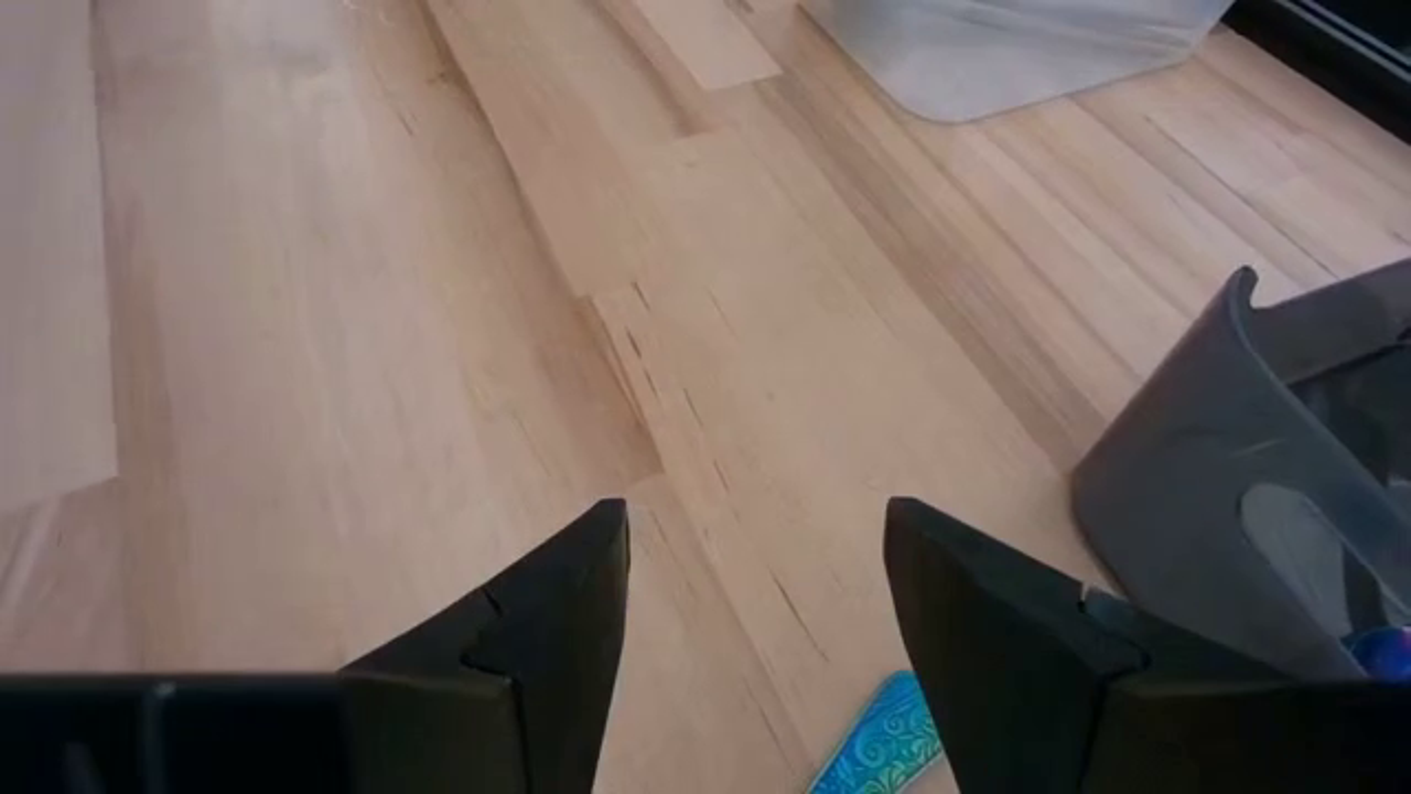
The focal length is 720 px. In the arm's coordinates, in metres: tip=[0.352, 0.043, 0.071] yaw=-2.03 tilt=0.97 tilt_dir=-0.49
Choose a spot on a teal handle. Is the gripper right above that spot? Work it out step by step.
Teal handle: pixel (885, 739)
Spot straight below the gripper: (726, 675)
Offset right in the picture: about 0.038 m
Offset up in the picture: about -0.014 m
Picture right, in the arm's axes = (cos(yaw), sin(yaw)) = (cos(-2.03), sin(-2.03)) = (-0.443, -0.896)
Picture up, in the arm's axes = (-sin(yaw), cos(yaw)) = (0.896, -0.443)
Move = offset right * picture right + offset up * picture up = 0.038 * (-0.443, -0.896) + (-0.014) * (0.896, -0.443) = (-0.029, -0.028) m
Goal = tip + move = (0.352, 0.043) + (-0.029, -0.028) = (0.323, 0.015) m
Length of the move = sqrt((-0.029)^2 + (-0.028)^2) = 0.040 m
Lined up (within 0.02 m)? 0.040 >= 0.02, so no
